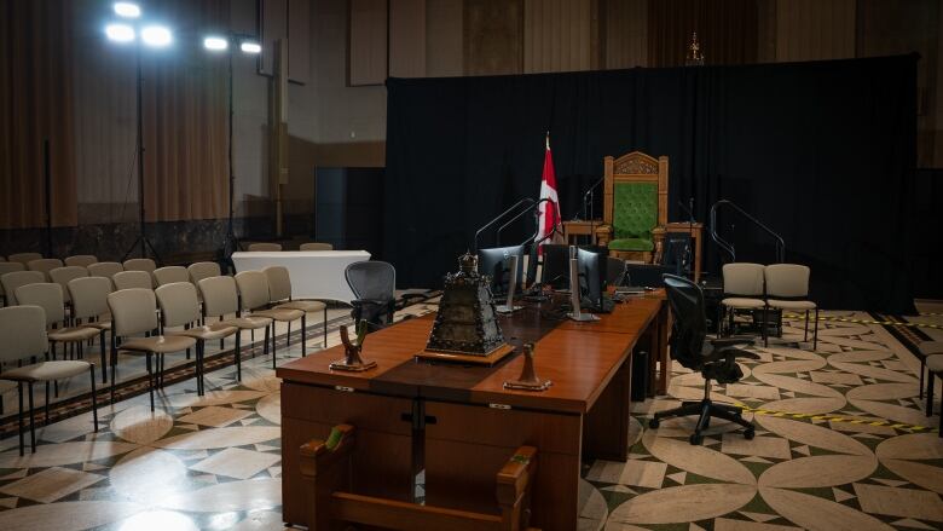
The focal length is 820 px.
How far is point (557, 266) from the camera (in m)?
6.477
